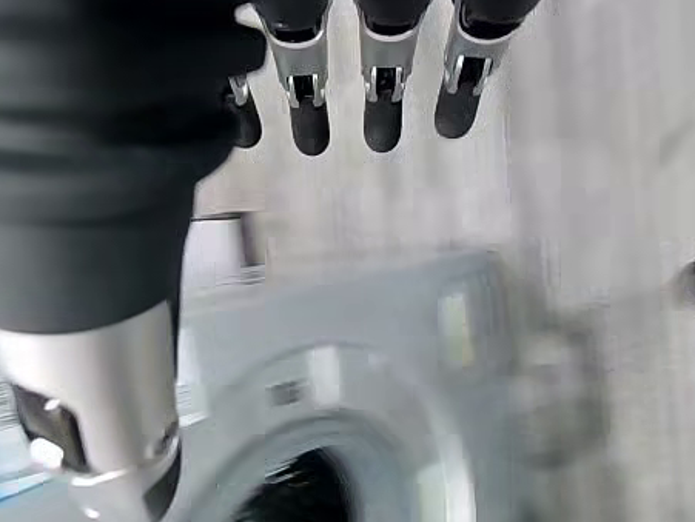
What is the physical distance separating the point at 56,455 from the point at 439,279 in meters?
0.546

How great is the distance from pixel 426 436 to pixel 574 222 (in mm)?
328

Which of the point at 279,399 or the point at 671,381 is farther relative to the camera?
the point at 671,381

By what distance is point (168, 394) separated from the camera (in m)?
0.080

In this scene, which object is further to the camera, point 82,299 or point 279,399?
point 279,399

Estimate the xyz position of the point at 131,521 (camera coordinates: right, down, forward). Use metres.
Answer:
(-0.039, 0.047, 0.084)

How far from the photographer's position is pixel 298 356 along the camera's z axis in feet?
1.326

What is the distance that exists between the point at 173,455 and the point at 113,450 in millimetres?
13

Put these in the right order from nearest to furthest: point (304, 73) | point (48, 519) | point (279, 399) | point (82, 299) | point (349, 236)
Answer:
1. point (82, 299)
2. point (304, 73)
3. point (48, 519)
4. point (279, 399)
5. point (349, 236)

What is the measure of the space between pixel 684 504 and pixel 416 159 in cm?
56.8

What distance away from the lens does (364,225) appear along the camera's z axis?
0.834 m

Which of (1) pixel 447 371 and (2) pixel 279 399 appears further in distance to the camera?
(1) pixel 447 371

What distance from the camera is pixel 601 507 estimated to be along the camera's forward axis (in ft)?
2.090

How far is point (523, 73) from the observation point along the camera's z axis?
2.104 feet

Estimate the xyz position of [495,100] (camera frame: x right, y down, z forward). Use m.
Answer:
(0.198, -0.215, 0.666)

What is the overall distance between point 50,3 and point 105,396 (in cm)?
5.1

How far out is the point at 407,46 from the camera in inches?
5.46

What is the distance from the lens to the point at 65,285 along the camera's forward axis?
6.0cm

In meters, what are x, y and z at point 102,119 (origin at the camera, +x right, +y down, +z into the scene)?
(-0.026, -0.015, 0.053)

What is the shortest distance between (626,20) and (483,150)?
0.209 m

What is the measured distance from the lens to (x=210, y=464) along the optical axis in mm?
335

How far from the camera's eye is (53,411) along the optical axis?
0.069 m

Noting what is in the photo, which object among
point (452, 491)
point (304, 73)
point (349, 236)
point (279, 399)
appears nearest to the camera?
point (304, 73)
